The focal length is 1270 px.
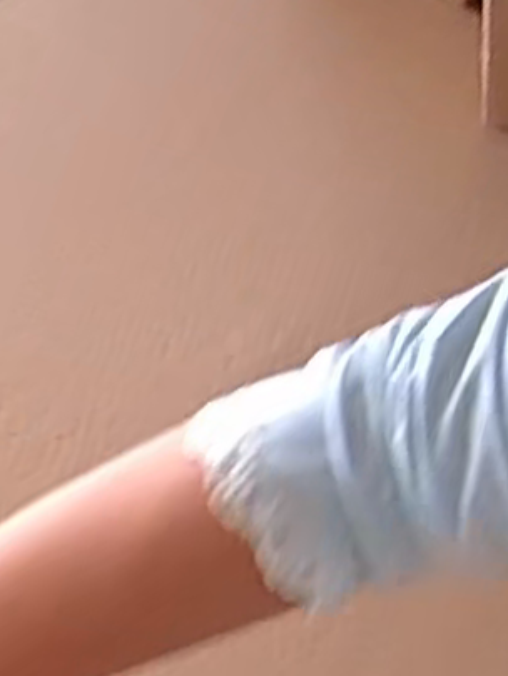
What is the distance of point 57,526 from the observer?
381 mm

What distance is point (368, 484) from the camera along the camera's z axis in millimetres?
359

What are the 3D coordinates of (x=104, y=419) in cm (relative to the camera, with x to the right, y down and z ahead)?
(-8.3, 4.5, 72.8)

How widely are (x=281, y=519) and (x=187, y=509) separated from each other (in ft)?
0.100

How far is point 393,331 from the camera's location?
0.369m

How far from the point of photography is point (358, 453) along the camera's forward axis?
14.09 inches

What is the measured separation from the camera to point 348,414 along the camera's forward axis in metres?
0.360

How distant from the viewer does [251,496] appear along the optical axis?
36.4 centimetres

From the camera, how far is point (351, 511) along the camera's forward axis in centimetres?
36.1

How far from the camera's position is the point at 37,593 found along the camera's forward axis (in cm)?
38.1

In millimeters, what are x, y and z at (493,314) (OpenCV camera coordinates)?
(66, -6, 347)

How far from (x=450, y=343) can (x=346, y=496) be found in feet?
0.171

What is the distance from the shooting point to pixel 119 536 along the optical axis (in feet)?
1.241

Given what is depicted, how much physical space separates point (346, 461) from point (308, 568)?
3.3cm

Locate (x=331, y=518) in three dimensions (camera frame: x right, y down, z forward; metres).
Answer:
(0.022, 0.050, 0.362)
